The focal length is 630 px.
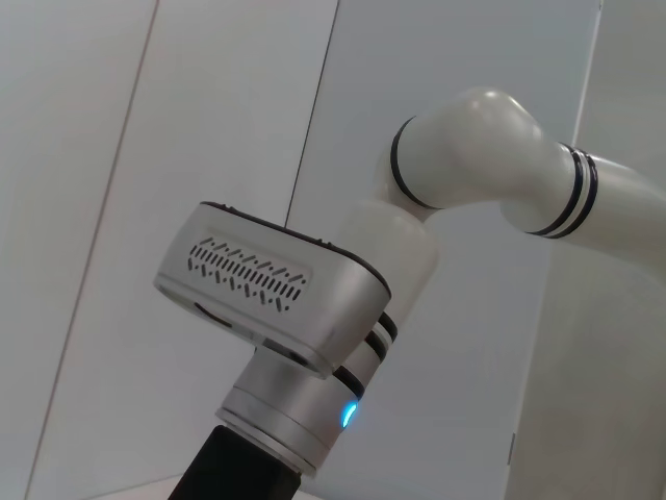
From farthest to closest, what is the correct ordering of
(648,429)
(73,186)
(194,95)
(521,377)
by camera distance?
(648,429)
(521,377)
(194,95)
(73,186)

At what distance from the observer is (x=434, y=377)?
2.906ft

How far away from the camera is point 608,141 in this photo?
5.537 ft

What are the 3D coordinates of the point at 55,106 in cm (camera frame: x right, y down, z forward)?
(-22.6, -12.2, 53.4)

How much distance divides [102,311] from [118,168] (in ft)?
0.467

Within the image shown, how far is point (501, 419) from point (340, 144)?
1.508 feet

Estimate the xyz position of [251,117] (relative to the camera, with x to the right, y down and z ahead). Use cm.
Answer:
(-9.7, -17.7, 82.6)

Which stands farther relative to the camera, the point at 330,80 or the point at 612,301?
the point at 612,301

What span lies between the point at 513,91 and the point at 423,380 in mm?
436

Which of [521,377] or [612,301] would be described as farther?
[612,301]

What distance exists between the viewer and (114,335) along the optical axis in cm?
65.5

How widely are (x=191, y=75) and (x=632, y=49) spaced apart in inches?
56.73

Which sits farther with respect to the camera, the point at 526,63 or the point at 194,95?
the point at 526,63

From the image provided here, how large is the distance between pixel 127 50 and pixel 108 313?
25.5cm

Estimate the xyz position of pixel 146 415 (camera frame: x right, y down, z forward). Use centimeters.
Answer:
(-20.5, 18.6, 72.9)

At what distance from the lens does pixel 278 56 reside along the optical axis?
2.839 ft

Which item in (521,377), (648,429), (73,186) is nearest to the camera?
(73,186)

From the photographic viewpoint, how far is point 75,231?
0.579 m

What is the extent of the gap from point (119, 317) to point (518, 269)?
1.750 feet

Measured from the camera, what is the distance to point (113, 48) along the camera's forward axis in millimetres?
585

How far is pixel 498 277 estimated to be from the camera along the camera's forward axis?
88.7 centimetres

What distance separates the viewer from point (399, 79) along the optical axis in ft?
3.170

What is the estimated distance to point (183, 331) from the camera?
0.766 m
